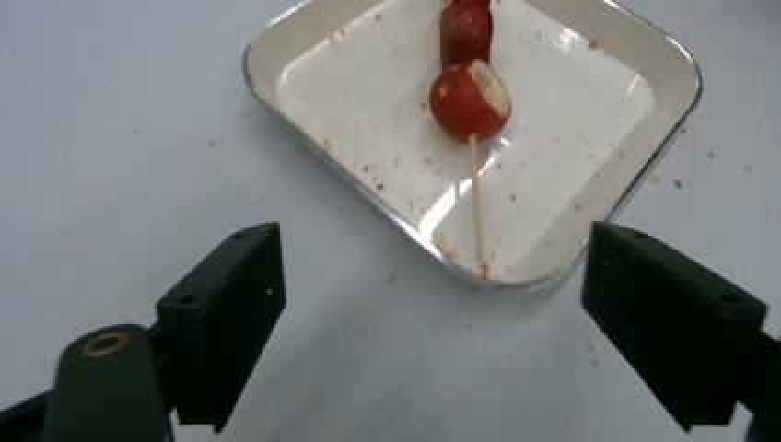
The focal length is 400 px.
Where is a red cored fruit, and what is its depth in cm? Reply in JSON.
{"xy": [470, 105], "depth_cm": 15.0}
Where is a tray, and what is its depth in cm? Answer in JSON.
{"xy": [601, 78], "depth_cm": 18.4}
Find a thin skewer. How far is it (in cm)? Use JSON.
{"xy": [472, 139], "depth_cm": 15.5}
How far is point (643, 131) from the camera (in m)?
0.172
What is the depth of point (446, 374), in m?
0.130
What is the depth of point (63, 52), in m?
0.178
